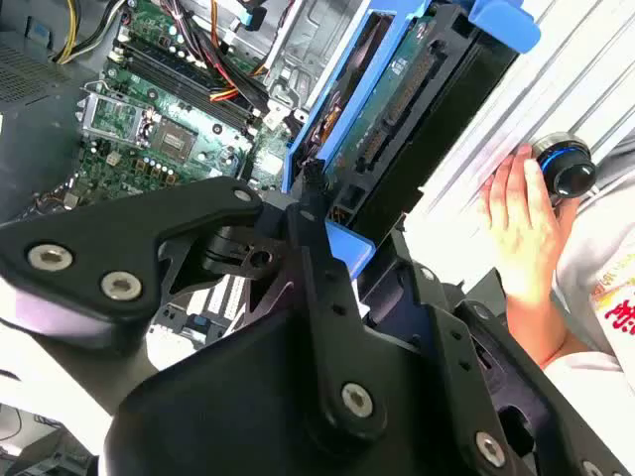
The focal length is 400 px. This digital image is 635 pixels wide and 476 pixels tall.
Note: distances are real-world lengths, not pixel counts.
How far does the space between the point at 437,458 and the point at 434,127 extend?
0.276 ft

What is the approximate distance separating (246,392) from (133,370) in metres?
0.020

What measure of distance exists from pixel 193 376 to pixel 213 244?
0.047 meters

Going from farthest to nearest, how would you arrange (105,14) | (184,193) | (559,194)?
1. (559,194)
2. (105,14)
3. (184,193)

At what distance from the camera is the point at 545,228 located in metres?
0.437

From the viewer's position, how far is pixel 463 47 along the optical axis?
10.2 centimetres

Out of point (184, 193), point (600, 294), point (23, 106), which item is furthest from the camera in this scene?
point (600, 294)

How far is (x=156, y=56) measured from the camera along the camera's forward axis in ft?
1.259

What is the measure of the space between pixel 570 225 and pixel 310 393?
50.4cm

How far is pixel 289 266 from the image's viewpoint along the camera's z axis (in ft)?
0.320

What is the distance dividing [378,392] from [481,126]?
0.446m

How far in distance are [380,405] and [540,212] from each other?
43.6 centimetres

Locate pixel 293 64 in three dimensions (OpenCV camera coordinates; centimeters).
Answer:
(-2.2, -16.9, 38.8)

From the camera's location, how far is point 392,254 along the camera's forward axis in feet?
0.422

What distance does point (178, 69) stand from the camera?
38.9 centimetres

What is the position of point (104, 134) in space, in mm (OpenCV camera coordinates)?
(-228, -110, 422)

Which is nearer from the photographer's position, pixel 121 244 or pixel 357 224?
pixel 121 244

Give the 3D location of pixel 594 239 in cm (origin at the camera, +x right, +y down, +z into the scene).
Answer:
(44.1, 0.5, 61.5)

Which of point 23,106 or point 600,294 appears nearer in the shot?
point 23,106

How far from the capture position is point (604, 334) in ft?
2.042

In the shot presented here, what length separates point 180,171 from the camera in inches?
18.20

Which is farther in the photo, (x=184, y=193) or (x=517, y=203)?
(x=517, y=203)

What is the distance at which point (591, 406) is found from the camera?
578 mm
